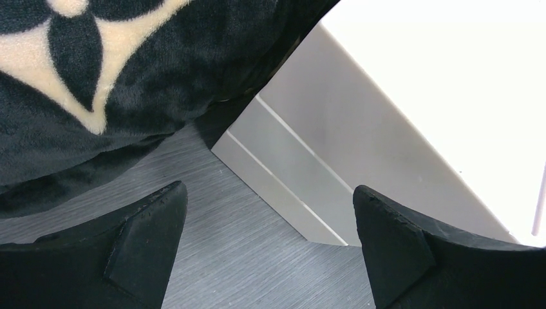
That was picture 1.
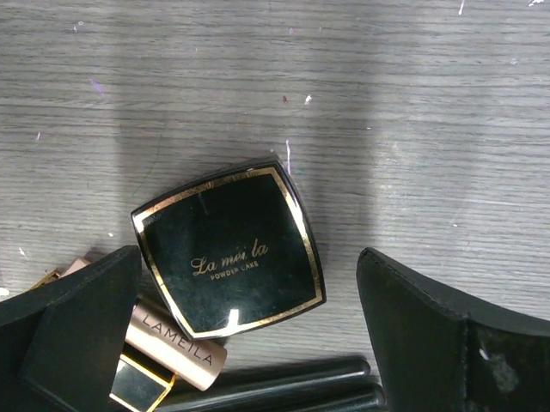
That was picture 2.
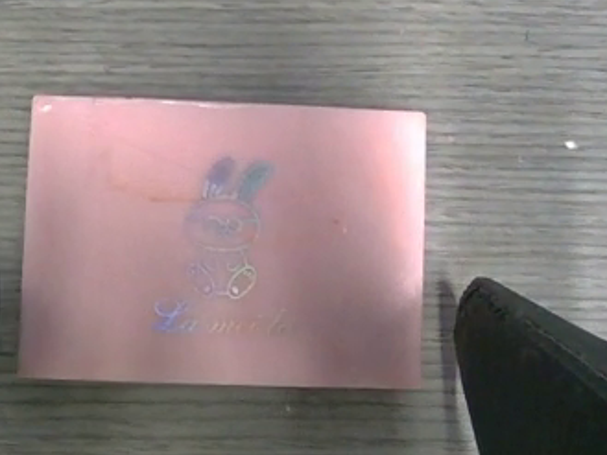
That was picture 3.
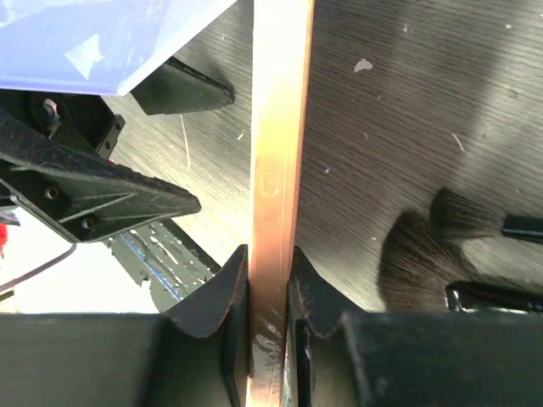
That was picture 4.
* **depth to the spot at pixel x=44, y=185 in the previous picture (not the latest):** 15 cm.
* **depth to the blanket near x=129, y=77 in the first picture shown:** 18 cm.
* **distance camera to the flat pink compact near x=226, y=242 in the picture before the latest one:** 15 cm.
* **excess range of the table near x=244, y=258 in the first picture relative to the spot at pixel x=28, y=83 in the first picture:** 18 cm.
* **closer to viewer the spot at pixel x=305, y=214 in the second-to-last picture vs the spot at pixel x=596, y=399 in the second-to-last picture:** The spot at pixel x=596, y=399 in the second-to-last picture.
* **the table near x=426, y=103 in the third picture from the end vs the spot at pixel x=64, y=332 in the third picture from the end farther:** The table near x=426, y=103 in the third picture from the end.
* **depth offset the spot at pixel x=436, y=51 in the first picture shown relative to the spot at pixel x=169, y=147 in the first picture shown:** -17 cm.
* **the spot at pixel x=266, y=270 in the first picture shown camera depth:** 33 cm.
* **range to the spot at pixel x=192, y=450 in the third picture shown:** 15 cm.
